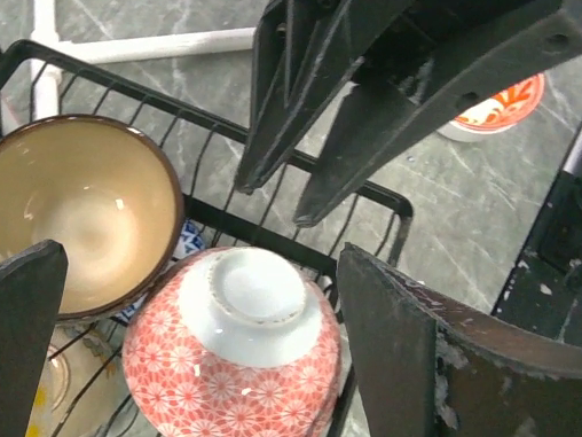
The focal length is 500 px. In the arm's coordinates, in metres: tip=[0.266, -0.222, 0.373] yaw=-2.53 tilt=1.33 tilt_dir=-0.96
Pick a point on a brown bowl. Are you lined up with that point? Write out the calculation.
Brown bowl: at (73, 184)
Where the gripper would land if lowered vertically: (203, 309)
Offset right in the picture ≈ -0.077 m
Offset up in the picture ≈ 0.078 m
Picture right, in the arm's axes = (cos(yaw), sin(yaw)) = (cos(-2.53), sin(-2.53)) = (-0.819, -0.574)
Picture up, in the arm's axes = (-sin(yaw), cos(yaw)) = (0.574, -0.819)
Move = offset right × picture right + offset up × picture up = -0.077 × (-0.819, -0.574) + 0.078 × (0.574, -0.819) = (0.108, -0.020) m
New position = tip + move = (0.266, -0.222) + (0.108, -0.020) = (0.374, -0.242) m
Length of the move = √(0.108² + (-0.020)²) = 0.110 m
Lined up (within 0.02 m)? 0.110 ≥ 0.02, so no
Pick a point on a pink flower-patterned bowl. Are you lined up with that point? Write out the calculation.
Pink flower-patterned bowl: at (233, 358)
Where the gripper would land if lowered vertically: (203, 309)
Offset right in the picture ≈ 0.013 m
Offset up in the picture ≈ -0.021 m
Picture right, in the arm's axes = (cos(yaw), sin(yaw)) = (cos(-2.53), sin(-2.53)) = (-0.819, -0.574)
Picture up, in the arm's axes = (-sin(yaw), cos(yaw)) = (0.574, -0.819)
Move = offset right × picture right + offset up × picture up = 0.013 × (-0.819, -0.574) + (-0.021) × (0.574, -0.819) = (-0.023, 0.010) m
New position = tip + move = (0.266, -0.222) + (-0.023, 0.010) = (0.243, -0.212) m
Length of the move = √((-0.023)² + 0.010²) = 0.025 m
Lined up (within 0.02 m)? 0.025 ≥ 0.02, so no
